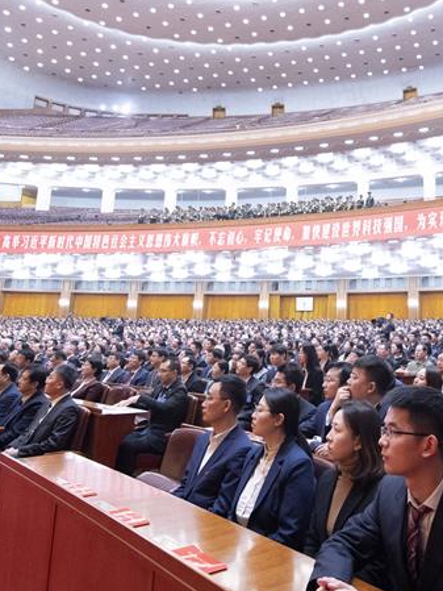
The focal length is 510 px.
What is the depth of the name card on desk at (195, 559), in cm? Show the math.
Opposite edges: (178, 547), (220, 572)
True span ≈ 12.3 cm
Apparent span = √((220 − 178)² + (572 − 547)²) = 49 px
Distance from the camera = focal length × true span ÷ apparent span = 510 × 12.3 ÷ 49 = 128.0 cm
